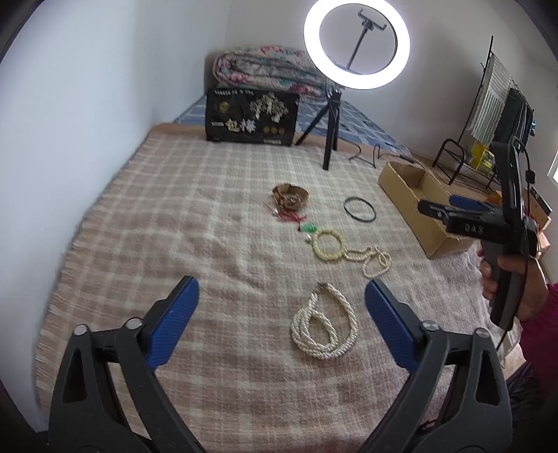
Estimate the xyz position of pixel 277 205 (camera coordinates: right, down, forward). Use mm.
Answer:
(-4, -26, 373)

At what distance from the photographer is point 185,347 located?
0.183 meters

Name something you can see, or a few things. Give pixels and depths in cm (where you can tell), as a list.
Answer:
- coiled white twisted-bead rope necklace [324,322]
- yellowish bead bracelet [326,244]
- bed [195,195]: 35.0 cm

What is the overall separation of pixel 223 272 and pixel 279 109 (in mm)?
424

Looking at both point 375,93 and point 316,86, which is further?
point 375,93

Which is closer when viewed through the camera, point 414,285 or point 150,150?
point 414,285

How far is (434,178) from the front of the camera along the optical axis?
472mm

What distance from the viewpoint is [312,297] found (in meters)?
0.251

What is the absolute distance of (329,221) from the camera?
36.6cm

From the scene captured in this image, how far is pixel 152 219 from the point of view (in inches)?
11.48

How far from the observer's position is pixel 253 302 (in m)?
0.239

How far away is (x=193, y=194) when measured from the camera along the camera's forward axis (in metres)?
0.350

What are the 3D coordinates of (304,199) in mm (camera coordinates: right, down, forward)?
(44, -36, 377)

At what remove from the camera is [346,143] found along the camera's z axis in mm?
657

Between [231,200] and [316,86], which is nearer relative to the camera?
[231,200]

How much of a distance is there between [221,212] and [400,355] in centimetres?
31.3

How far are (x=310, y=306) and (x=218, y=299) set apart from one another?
0.355 ft

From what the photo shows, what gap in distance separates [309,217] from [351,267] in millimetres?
113
